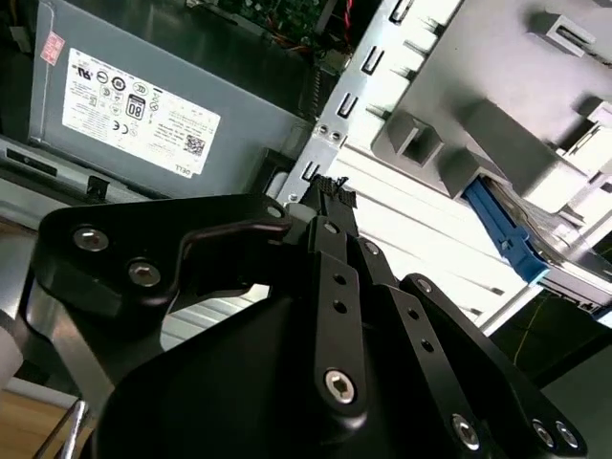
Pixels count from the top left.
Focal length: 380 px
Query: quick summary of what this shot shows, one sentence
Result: A black multi-fingered robotic gripper reaches over an open desktop computer case with a Dell-labelled power supply, part of a green circuit board and a bay with a blue plastic piece in view.
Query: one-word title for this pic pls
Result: Disassembly
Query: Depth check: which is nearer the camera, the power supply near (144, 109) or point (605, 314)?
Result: power supply near (144, 109)
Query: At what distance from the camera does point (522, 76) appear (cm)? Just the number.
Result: 31.4
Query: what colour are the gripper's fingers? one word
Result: Black
